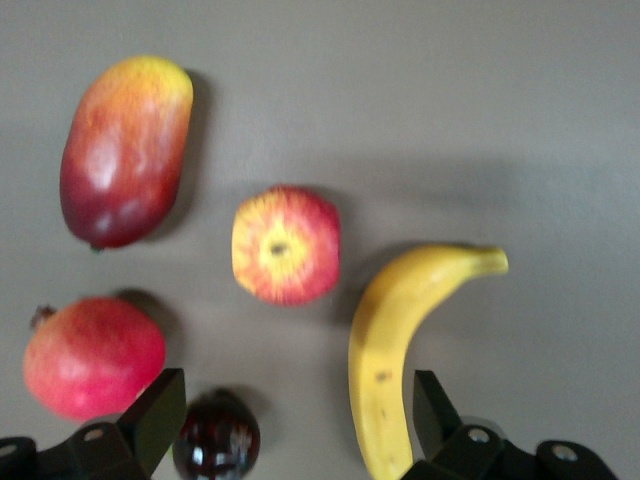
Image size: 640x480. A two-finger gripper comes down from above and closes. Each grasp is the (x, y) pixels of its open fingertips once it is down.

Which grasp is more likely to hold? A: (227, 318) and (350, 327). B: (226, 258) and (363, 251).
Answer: B

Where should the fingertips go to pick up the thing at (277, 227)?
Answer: [[229, 198], [353, 278]]

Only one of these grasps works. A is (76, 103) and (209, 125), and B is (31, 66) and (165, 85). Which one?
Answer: A

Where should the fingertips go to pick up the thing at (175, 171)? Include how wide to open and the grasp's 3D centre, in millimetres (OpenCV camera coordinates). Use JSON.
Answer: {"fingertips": [[66, 132], [205, 168]], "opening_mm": 88, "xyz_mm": [-115, -58, 237]}

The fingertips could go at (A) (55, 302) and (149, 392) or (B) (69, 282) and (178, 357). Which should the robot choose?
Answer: A

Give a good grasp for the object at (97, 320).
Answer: [[52, 299], [144, 403]]

